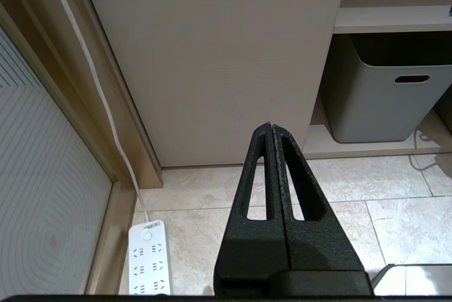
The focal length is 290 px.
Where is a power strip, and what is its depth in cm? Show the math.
Position in the image: (148, 250)
Edge pixels: (129, 257), (168, 257)
Apparent size = 168 - 129 = 39 px
Physical size ≈ 9.5 cm
Distance = focal length × physical size / apparent size = 290 × 9.5 / 39 = 70.6 cm
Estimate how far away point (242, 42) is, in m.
0.523
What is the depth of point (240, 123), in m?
0.703
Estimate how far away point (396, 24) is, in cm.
54.1
